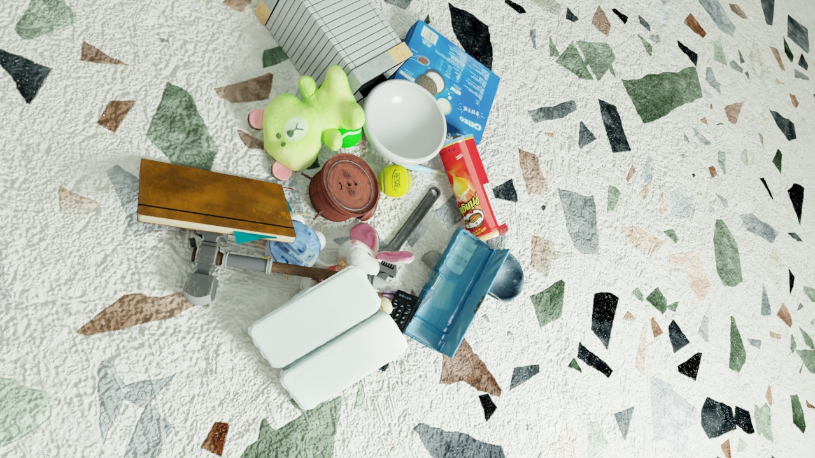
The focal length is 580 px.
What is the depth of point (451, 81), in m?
1.251
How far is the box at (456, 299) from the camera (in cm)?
108.2
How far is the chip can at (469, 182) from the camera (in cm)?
120.8
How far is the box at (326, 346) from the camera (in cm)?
94.0
